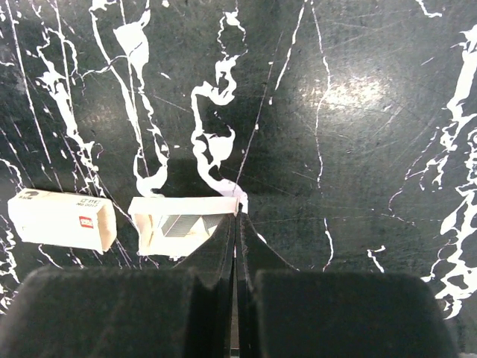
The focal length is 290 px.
the white box at (60, 219) span across (mm) = 33
